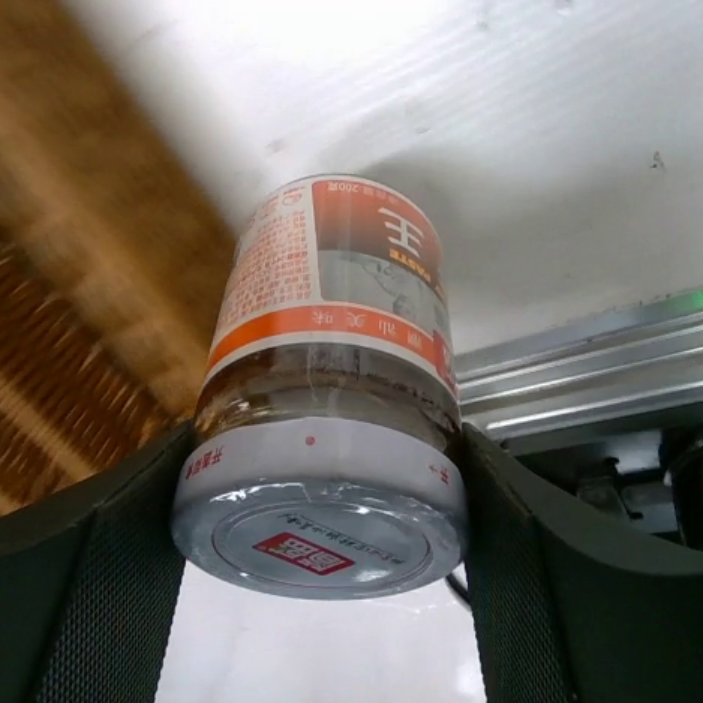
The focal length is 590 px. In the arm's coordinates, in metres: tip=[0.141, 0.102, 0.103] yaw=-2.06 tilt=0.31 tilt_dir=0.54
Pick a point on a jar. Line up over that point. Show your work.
Jar: at (321, 487)
Spot straight below the gripper: (329, 434)
Gap right in the image: about 0.011 m
Gap up in the image: about 0.030 m (measured parallel to the ground, though from here the point appears below the landing spot)
Image right, in the arm's axes = (cos(yaw), sin(yaw)) = (cos(-2.06), sin(-2.06)) = (-0.470, -0.883)
Image up, in the arm's axes = (-sin(yaw), cos(yaw)) = (0.883, -0.470)
Move = gap right * image right + gap up * image up = 0.011 * (-0.470, -0.883) + 0.030 * (0.883, -0.470) = (0.021, -0.024) m
Goal = tip + move = (0.141, 0.102) + (0.021, -0.024) = (0.162, 0.078) m
Length of the move = sqrt(0.021^2 + (-0.024)^2) = 0.032 m
Lined up before the move (within 0.02 m)? 0.032 >= 0.02, so no
